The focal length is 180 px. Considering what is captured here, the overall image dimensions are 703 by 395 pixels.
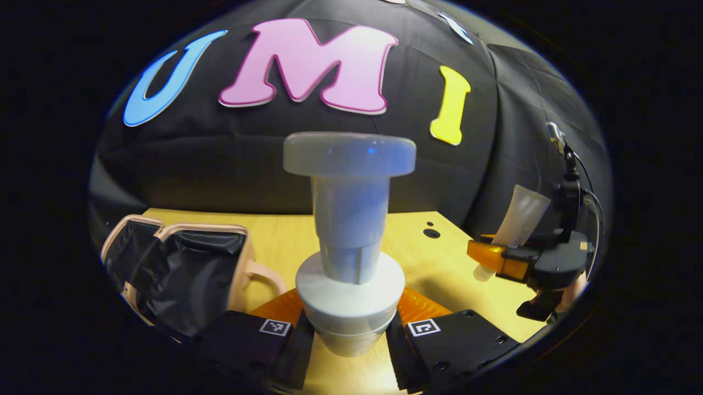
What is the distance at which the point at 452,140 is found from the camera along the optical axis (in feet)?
1.559

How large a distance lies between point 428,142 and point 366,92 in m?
0.243

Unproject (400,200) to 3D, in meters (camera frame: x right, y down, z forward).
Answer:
(0.157, 0.002, 0.543)

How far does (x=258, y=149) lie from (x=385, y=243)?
0.396 meters

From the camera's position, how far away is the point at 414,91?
0.356 metres

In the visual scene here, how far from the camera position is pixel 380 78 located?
314 millimetres

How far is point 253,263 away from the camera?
9.84 inches

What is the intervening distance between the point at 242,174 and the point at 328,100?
0.272 metres

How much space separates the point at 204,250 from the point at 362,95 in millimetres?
507

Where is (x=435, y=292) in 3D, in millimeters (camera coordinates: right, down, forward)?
(172, 214, 281)

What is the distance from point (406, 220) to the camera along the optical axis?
21.74 inches

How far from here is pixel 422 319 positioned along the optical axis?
0.246 ft

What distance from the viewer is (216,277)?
0.688 ft

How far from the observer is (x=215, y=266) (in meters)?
0.229

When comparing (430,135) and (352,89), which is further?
(430,135)

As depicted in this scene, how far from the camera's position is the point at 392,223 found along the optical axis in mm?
529

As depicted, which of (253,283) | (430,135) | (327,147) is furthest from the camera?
(430,135)

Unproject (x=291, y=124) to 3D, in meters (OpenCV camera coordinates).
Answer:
(-0.124, -0.179, 0.322)

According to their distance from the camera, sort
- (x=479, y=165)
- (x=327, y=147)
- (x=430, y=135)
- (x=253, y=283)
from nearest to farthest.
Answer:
(x=327, y=147)
(x=253, y=283)
(x=430, y=135)
(x=479, y=165)

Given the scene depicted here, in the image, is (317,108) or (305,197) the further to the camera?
(305,197)

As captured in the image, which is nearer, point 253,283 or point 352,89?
point 253,283

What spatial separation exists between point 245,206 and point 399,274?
1.494 feet

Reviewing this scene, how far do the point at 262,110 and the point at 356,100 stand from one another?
0.665 feet
